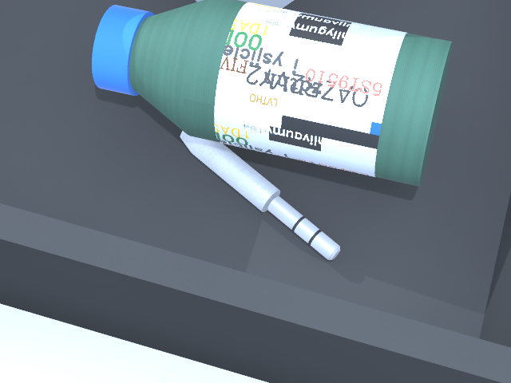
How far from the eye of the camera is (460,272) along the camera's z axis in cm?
35.9

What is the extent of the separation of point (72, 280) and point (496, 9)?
0.667 feet

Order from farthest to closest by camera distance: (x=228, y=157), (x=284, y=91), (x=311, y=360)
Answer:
(x=228, y=157)
(x=284, y=91)
(x=311, y=360)

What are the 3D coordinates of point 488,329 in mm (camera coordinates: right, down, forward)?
(76, 45, 335)

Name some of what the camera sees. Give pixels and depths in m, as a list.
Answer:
- plug [258, 191]: 0.361 m

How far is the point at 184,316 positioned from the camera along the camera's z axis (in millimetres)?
303

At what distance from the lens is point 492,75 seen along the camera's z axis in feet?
1.284

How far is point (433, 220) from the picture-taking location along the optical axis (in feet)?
1.204

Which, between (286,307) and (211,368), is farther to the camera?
(211,368)

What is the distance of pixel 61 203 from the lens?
36.9 centimetres

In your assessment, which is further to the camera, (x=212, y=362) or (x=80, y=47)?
(x=80, y=47)

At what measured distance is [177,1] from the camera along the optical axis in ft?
1.325

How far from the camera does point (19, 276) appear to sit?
0.316m

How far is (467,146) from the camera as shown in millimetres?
379

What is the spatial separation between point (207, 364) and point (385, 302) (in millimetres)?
64

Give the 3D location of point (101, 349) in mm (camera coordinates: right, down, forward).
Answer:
(-52, 54, 350)

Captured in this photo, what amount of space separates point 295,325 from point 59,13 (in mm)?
183

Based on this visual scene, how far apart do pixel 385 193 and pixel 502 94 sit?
0.062 metres
